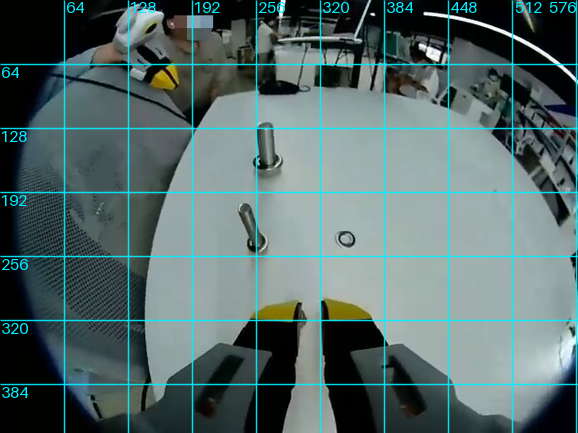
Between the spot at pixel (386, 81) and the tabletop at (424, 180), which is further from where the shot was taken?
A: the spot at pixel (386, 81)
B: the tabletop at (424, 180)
A
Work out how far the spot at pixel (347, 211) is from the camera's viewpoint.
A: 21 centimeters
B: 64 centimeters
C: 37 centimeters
A
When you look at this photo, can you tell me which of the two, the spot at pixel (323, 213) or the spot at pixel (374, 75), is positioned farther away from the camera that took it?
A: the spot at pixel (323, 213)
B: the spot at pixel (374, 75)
B
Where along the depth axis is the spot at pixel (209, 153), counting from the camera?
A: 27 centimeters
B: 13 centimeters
A
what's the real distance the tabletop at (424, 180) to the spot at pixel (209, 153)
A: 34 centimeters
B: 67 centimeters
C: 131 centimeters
A
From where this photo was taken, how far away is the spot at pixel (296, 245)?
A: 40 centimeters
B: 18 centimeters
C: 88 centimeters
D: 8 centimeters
B
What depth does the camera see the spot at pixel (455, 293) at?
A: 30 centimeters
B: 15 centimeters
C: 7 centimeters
B
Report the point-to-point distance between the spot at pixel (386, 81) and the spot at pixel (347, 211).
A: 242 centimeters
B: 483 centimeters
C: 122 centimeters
A
